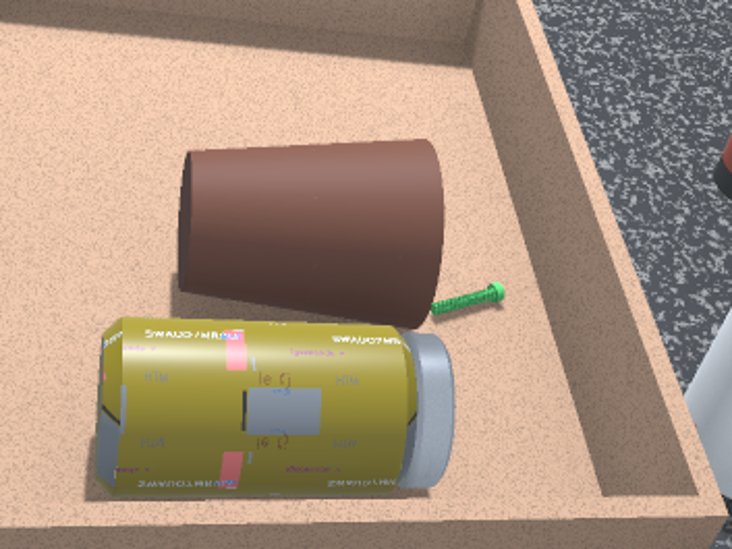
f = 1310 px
measured distance the surface at (401, 83) to the surface at (187, 185) (centimeters): 21.8
deeper of the surface at (247, 243) and the surface at (127, 38): surface at (127, 38)
est. distance the surface at (726, 351) to the surface at (127, 38) (centimeters): 36.9
the surface at (343, 160) distance to camera (centimeters): 55.3
estimated depth of the surface at (349, 193) (centimeters): 54.3
